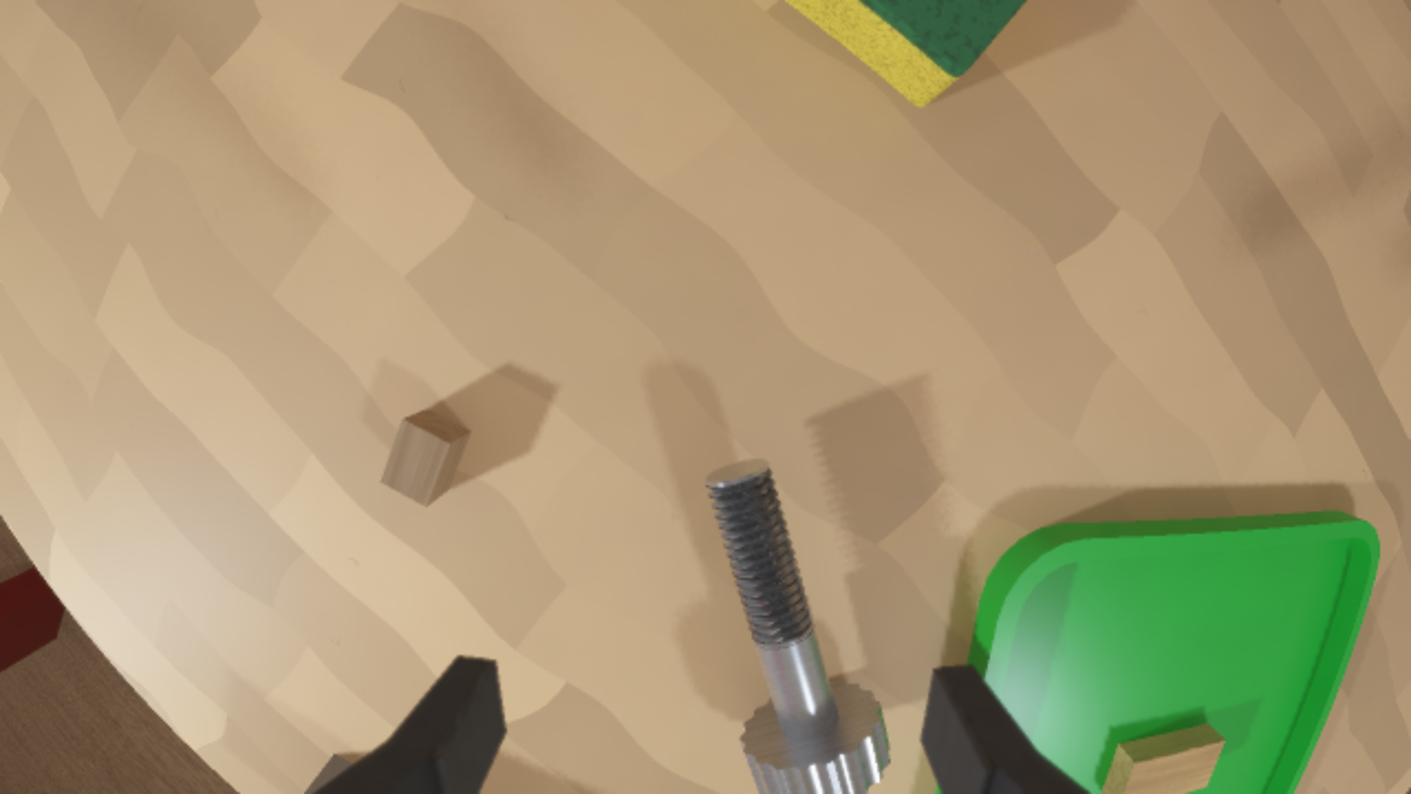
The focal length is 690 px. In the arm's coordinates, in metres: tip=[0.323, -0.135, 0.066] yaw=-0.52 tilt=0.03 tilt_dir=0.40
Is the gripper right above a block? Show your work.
Block: pixel (424, 457)
Going straight down, the gripper lands at: (711, 507)
Error right in the image: about -0.088 m
Error up in the image: about 0.020 m
Image right, in the arm's axes = (cos(yaw), sin(yaw)) = (cos(-0.52), sin(-0.52)) = (0.868, -0.497)
Image up, in the arm's axes = (-sin(yaw), cos(yaw)) = (0.497, 0.868)
Move = error right * image right + error up * image up = -0.088 * (0.868, -0.497) + 0.020 * (0.497, 0.868) = (-0.066, 0.061) m
Goal = tip + move = (0.323, -0.135) + (-0.066, 0.061) = (0.257, -0.074) m
Length of the move = sqrt((-0.066)^2 + 0.061^2) = 0.090 m
Lined up (within 0.02 m)? 0.090 >= 0.02, so no
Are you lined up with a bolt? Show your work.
Bolt: pixel (790, 656)
Going straight down, the gripper lands at: (711, 507)
Error right in the image: about 0.024 m
Error up in the image: about -0.036 m
Image right, in the arm's axes = (cos(yaw), sin(yaw)) = (cos(-0.52), sin(-0.52)) = (0.868, -0.497)
Image up, in the arm's axes = (-sin(yaw), cos(yaw)) = (0.497, 0.868)
Move = error right * image right + error up * image up = 0.024 * (0.868, -0.497) + (-0.036) * (0.497, 0.868) = (0.003, -0.043) m
Goal = tip + move = (0.323, -0.135) + (0.003, -0.043) = (0.326, -0.178) m
Length of the move = sqrt(0.003^2 + (-0.043)^2) = 0.043 m
Lined up (within 0.02 m)? 0.043 >= 0.02, so no
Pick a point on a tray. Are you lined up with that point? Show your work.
Tray: pixel (1178, 638)
Going straight down, the gripper lands at: (711, 507)
Error right in the image: about 0.196 m
Error up in the image: about -0.063 m
Image right, in the arm's axes = (cos(yaw), sin(yaw)) = (cos(-0.52), sin(-0.52)) = (0.868, -0.497)
Image up, in the arm's axes = (-sin(yaw), cos(yaw)) = (0.497, 0.868)
Move = error right * image right + error up * image up = 0.196 * (0.868, -0.497) + (-0.063) * (0.497, 0.868) = (0.139, -0.152) m
Goal = tip + move = (0.323, -0.135) + (0.139, -0.152) = (0.462, -0.287) m
Length of the move = sqrt(0.139^2 + (-0.152)^2) = 0.206 m
Lined up (within 0.02 m)? 0.206 >= 0.02, so no
